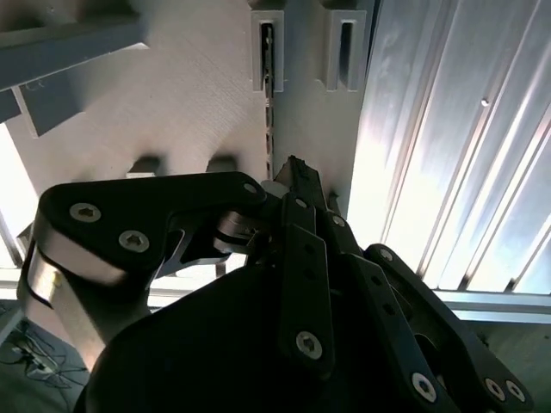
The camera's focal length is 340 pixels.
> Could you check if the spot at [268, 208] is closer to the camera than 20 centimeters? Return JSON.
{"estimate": true}
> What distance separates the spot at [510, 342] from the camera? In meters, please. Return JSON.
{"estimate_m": 1.211}
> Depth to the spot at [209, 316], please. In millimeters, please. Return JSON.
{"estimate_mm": 71}
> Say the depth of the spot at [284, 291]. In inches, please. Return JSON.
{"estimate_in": 3.0}
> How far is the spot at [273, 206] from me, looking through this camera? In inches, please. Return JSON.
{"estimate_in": 4.9}
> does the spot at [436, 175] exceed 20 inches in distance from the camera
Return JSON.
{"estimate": false}
